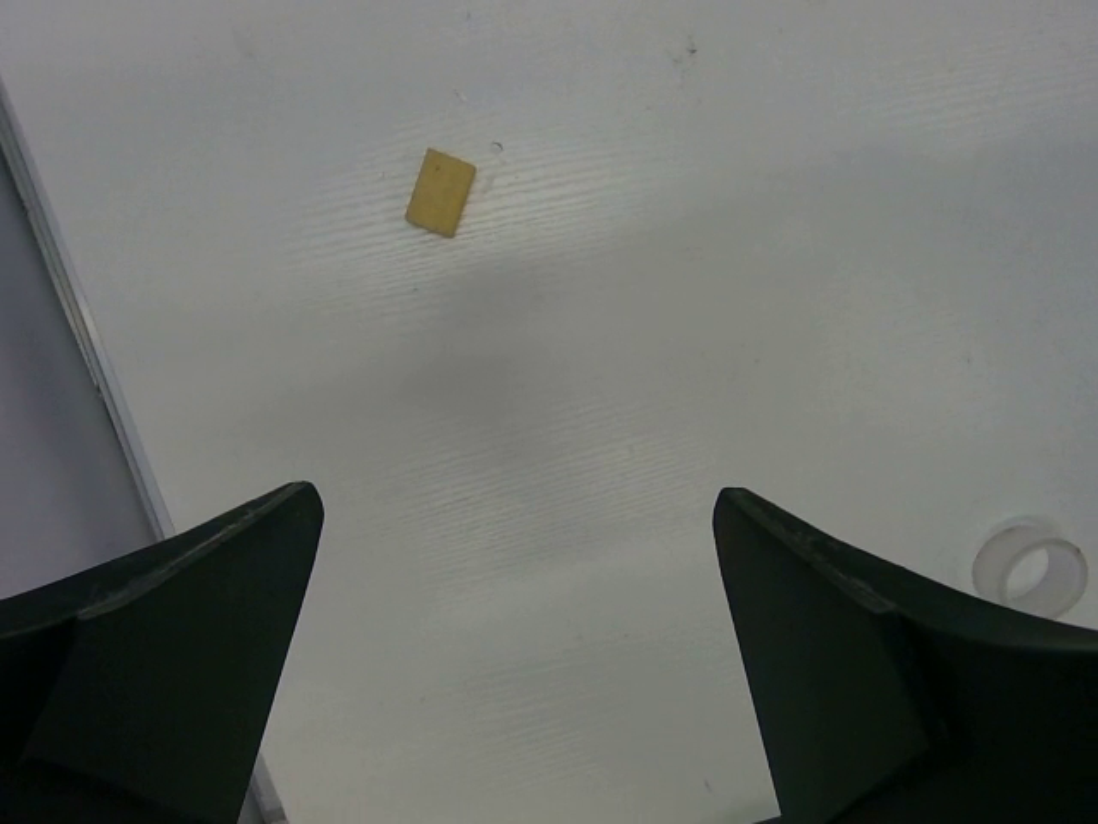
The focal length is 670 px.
1. Find the depth of the small yellow block at (443, 184).
[a] 152 mm
[b] 288 mm
b
2. Determine the physical width of the small yellow block at (443, 184).
[a] 72 mm
[b] 23 mm
[c] 49 mm
[d] 33 mm
b
3. What would the small yellow block at (443, 184) measure tip to tip?
[a] 32 mm
[b] 16 mm
[c] 64 mm
a
